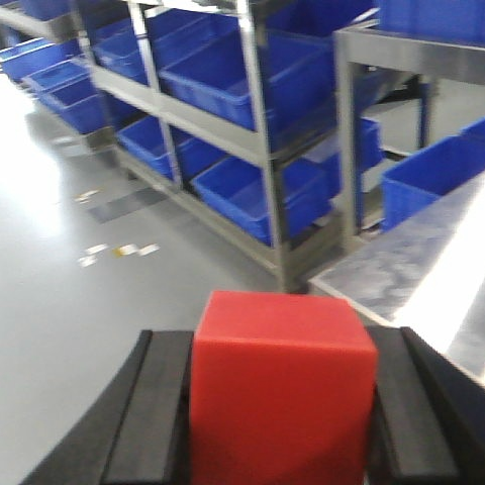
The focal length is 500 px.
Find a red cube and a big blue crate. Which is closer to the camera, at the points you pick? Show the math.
Red cube: at (284, 369), depth ≈ 8.8 cm
Big blue crate: at (229, 187), depth ≈ 191.0 cm
Compare the depths: 8.8 < 191.0
Closer to the camera: red cube
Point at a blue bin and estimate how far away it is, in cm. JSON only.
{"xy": [142, 138], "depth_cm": 230.9}
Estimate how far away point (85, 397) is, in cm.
138.3
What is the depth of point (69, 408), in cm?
135.7
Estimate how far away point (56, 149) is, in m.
2.971
